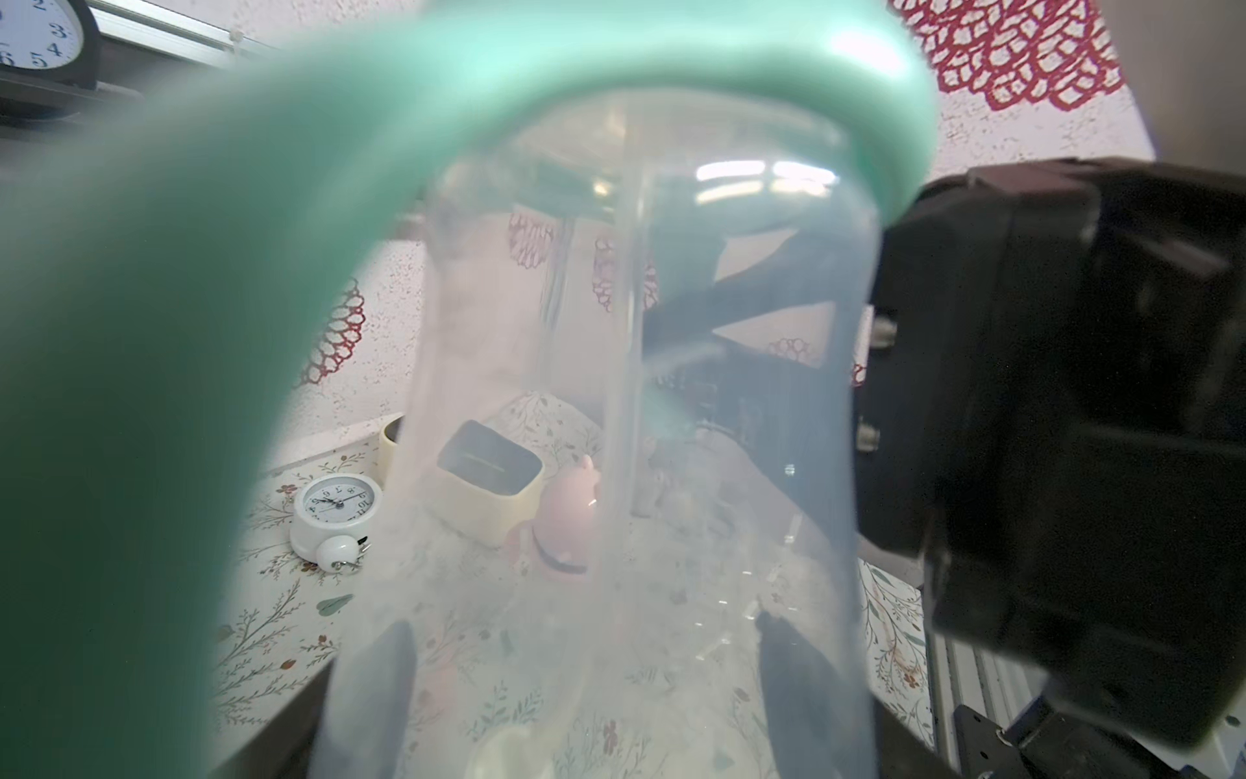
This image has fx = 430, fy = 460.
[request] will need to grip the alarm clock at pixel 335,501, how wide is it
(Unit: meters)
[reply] 0.080
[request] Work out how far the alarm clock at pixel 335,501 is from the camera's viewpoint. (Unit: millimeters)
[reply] 452
